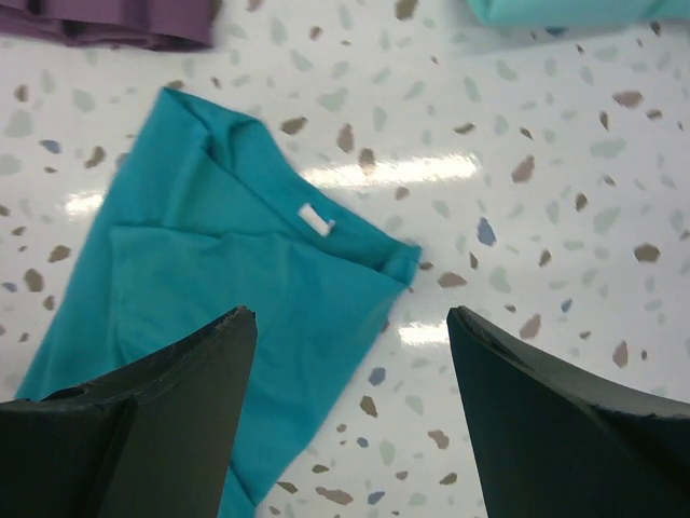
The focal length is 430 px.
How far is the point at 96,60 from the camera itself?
1.014 ft

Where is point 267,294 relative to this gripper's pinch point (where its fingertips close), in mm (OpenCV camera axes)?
(-61, 3, 159)

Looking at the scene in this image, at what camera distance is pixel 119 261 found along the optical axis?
1.001ft

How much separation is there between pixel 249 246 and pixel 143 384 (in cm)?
23.4

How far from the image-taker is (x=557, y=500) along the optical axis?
7.3 centimetres

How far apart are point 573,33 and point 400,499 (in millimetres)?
380

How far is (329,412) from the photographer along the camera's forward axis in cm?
31.7

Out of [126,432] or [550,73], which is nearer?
[126,432]

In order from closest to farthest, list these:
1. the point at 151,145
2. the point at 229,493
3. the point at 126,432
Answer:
1. the point at 126,432
2. the point at 151,145
3. the point at 229,493

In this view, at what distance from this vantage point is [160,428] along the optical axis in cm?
7.8

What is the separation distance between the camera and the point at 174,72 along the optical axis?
0.31 m

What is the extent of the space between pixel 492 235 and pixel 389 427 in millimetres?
171

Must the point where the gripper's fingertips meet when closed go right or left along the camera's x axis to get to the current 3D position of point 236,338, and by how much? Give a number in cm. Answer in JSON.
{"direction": "left", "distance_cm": 3.4}

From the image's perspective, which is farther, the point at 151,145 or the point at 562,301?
the point at 562,301

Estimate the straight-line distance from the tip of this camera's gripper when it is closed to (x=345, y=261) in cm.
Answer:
14.1

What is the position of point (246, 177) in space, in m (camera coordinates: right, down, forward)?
(-0.080, -0.066, 0.315)

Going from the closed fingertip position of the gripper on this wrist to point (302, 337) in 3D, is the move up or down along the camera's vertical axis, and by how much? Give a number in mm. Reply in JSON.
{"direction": "down", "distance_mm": 33}

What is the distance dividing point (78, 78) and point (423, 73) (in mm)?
255

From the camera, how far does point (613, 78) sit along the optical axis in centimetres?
30.4

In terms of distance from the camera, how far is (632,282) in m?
0.32

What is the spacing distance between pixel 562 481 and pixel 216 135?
0.970 ft

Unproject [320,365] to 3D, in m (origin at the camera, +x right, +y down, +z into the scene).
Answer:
(-0.024, 0.072, 0.306)

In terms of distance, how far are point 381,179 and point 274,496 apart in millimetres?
270

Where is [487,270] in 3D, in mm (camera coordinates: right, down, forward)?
(102, 4, 322)

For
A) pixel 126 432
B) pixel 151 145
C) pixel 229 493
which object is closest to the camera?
pixel 126 432

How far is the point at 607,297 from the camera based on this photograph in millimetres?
323
